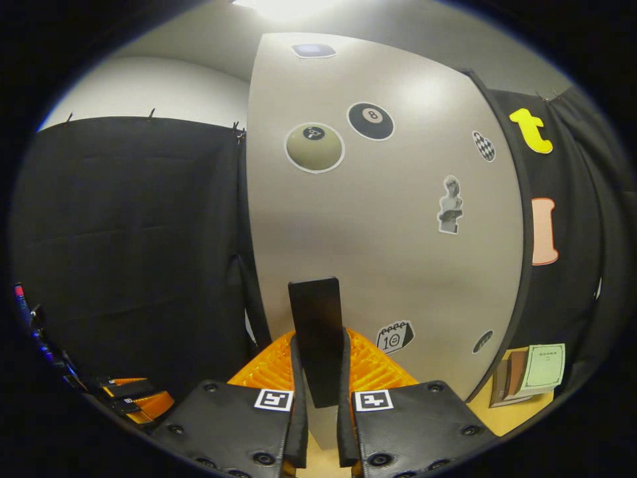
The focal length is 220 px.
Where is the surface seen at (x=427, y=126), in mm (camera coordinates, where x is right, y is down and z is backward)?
(103, -123, -156)

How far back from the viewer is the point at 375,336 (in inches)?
5.77

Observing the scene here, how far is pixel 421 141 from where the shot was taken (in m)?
0.155

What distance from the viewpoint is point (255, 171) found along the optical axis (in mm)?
138

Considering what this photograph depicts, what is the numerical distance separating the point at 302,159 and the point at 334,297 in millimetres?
109

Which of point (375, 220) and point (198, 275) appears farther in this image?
point (198, 275)

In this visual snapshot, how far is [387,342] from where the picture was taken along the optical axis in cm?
14.8

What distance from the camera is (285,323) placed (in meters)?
0.132

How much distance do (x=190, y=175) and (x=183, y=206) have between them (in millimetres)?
97

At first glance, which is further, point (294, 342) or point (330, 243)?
point (330, 243)

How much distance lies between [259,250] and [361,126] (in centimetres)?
13.6

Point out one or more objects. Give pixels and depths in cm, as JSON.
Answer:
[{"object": "stickered door", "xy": [382, 218], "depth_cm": 14.9}]

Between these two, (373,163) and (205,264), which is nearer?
(373,163)

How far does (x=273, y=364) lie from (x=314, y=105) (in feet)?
0.680

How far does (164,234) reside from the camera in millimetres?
416

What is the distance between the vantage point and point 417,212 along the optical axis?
0.153 m

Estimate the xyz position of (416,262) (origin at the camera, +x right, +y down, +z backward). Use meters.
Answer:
(0.076, 0.021, -0.152)

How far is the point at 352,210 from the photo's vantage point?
5.77 inches
